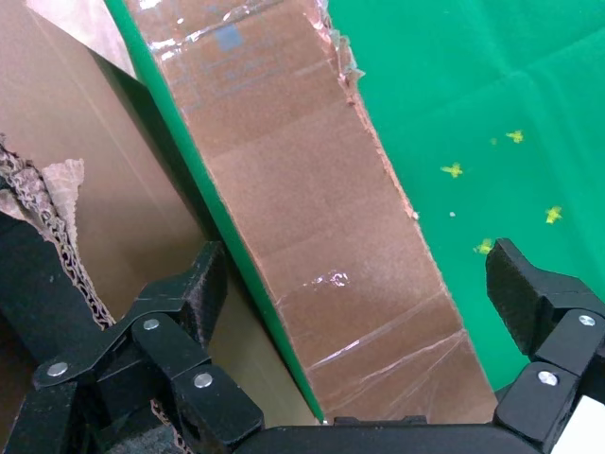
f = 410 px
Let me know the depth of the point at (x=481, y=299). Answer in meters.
around 0.382 meters
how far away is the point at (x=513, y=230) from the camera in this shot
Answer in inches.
around 14.8 inches
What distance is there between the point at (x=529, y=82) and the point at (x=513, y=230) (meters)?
around 0.136 meters
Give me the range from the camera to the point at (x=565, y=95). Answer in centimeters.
around 36.4 centimeters
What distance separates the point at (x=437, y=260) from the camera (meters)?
around 0.380 meters
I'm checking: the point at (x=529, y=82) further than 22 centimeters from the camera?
yes
